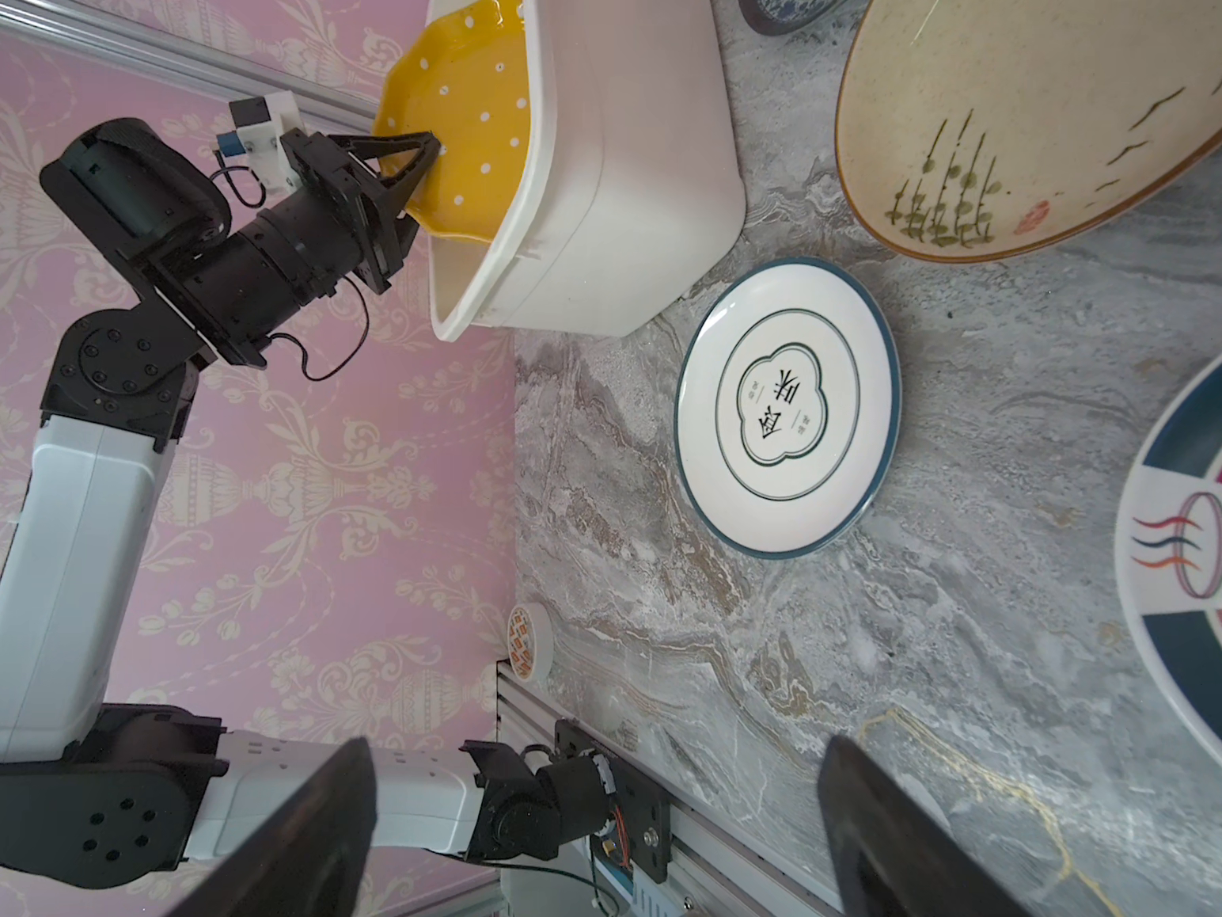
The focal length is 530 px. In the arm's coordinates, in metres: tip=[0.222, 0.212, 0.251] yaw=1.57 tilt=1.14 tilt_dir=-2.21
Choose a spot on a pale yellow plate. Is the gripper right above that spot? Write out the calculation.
Pale yellow plate: pixel (1024, 113)
Where the gripper would land: (1120, 639)
Offset right in the picture ≈ -0.011 m
Offset up in the picture ≈ 0.216 m
Picture right, in the arm's axes = (cos(yaw), sin(yaw)) = (cos(1.57), sin(1.57)) = (0.001, 1.000)
Picture up, in the arm's axes = (-sin(yaw), cos(yaw)) = (-1.000, 0.001)
Move = offset right · picture right + offset up · picture up = -0.011 · (0.001, 1.000) + 0.216 · (-1.000, 0.001) = (-0.216, -0.011) m
Target = tip + move = (0.222, 0.212) + (-0.216, -0.011) = (0.006, 0.201) m
Length of the move = √((-0.216)² + (-0.011)²) = 0.216 m
Lined up (within 0.02 m)? 0.216 ≥ 0.02, so no
